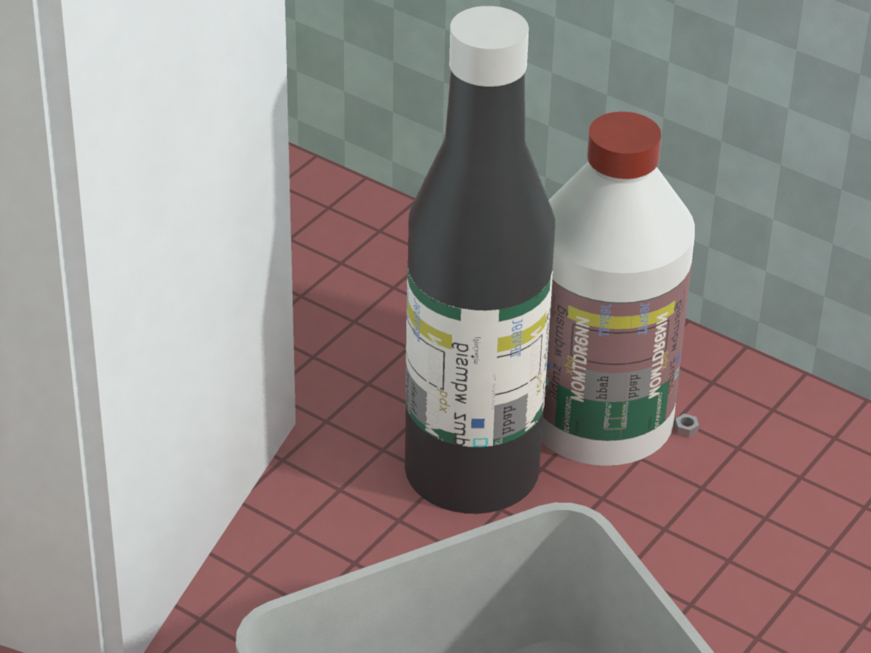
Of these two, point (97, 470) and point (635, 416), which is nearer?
point (97, 470)

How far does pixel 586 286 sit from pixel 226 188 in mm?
166

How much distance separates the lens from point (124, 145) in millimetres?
831

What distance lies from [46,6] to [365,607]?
0.908 feet

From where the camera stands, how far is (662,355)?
1034 millimetres

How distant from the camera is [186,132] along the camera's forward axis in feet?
2.885

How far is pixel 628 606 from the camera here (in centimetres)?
92.4

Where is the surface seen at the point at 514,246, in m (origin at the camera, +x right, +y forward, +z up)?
(0.032, 0.951, 0.032)

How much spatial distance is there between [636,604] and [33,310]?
10.09 inches

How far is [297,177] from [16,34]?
0.461 m

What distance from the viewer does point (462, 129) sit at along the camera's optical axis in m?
0.930

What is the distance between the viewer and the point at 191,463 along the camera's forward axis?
972 mm

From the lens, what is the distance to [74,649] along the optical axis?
3.146 ft

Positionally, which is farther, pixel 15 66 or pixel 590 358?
pixel 590 358

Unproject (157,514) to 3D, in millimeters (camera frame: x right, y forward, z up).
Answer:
(-111, 949, -74)

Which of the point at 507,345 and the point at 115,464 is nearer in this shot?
the point at 115,464

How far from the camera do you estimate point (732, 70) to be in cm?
133.9
